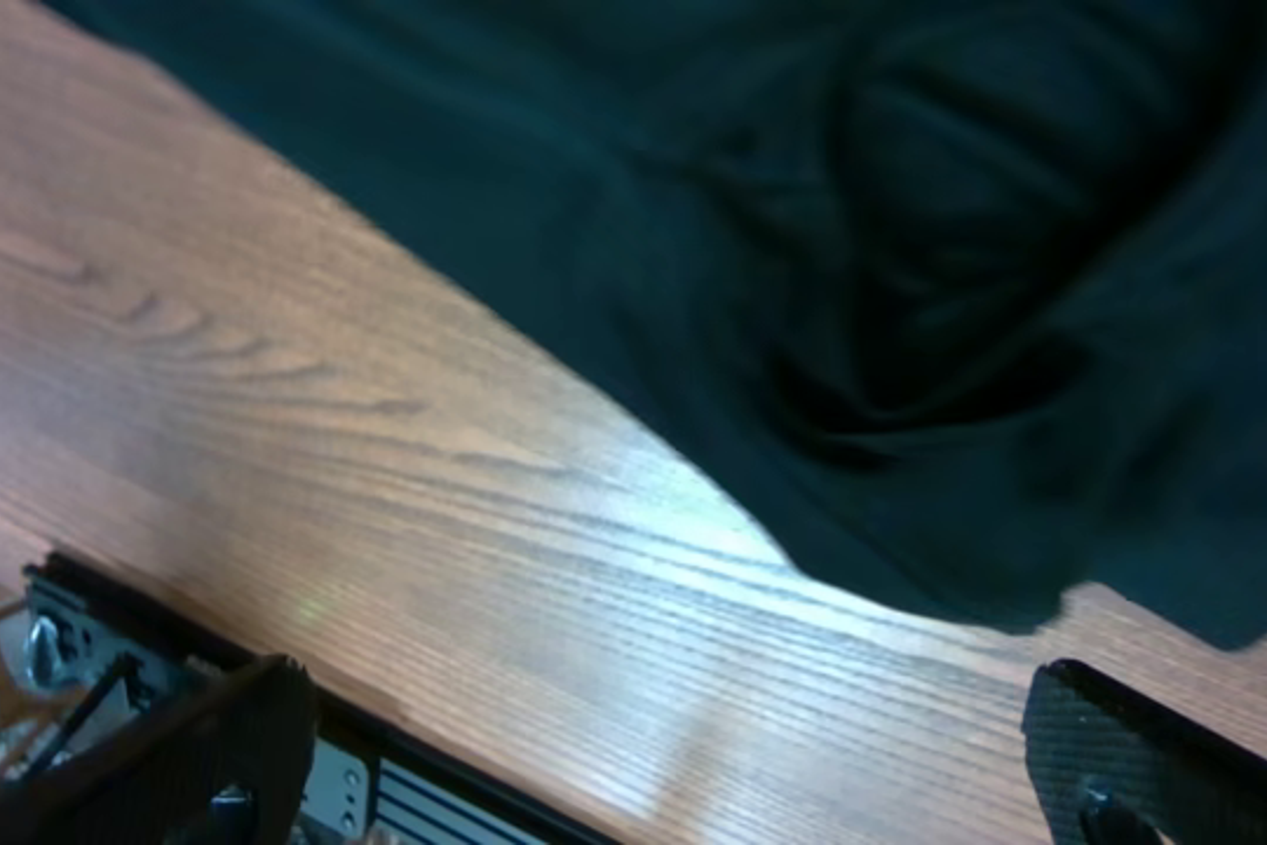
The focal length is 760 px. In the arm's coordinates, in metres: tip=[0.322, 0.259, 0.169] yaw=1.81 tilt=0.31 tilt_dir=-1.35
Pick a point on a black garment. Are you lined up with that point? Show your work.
Black garment: pixel (970, 254)
Going straight down, the gripper lands at: (835, 319)
Gap right in the image ≈ 0.037 m
Gap up in the image ≈ 0.023 m
Image right, in the arm's axes = (cos(yaw), sin(yaw)) = (cos(1.81), sin(1.81)) = (-0.237, 0.972)
Image up, in the arm's axes = (-sin(yaw), cos(yaw)) = (-0.972, -0.237)
Move = gap right · image right + gap up · image up = 0.037 · (-0.237, 0.972) + 0.023 · (-0.972, -0.237) = (-0.031, 0.031) m
New position = tip + move = (0.322, 0.259) + (-0.031, 0.031) = (0.291, 0.290) m
Length of the move = √((-0.031)² + 0.031²) = 0.044 m
Lined up (within 0.02 m)? 0.044 ≥ 0.02, so no
